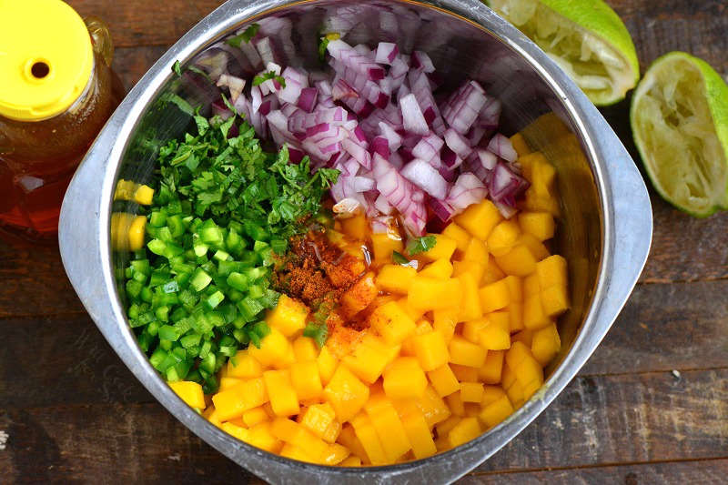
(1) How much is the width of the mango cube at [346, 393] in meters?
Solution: 0.015
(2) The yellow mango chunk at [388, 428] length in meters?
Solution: 0.021
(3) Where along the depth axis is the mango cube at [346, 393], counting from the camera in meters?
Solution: 0.337
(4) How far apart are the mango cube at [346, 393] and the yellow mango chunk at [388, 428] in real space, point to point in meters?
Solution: 0.018
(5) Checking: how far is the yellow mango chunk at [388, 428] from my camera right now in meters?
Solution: 0.334
